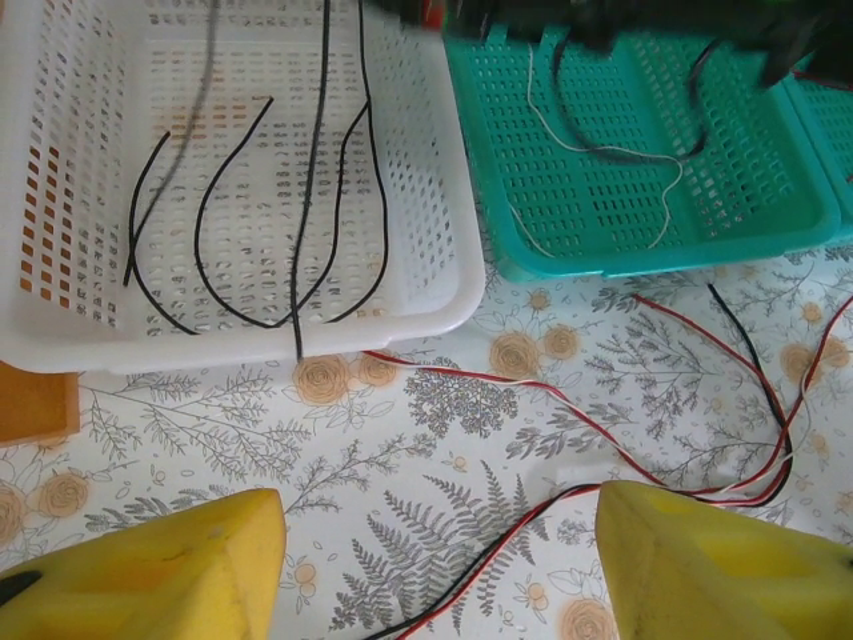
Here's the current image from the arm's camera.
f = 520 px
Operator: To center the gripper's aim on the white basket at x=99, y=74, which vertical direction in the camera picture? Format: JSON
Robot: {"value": "up"}
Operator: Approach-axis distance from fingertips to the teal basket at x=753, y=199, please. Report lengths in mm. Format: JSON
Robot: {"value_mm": 351}
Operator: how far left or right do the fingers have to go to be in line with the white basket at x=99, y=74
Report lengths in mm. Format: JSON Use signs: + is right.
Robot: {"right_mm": -246}
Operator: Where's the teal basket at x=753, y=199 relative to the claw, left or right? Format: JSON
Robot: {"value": "right"}
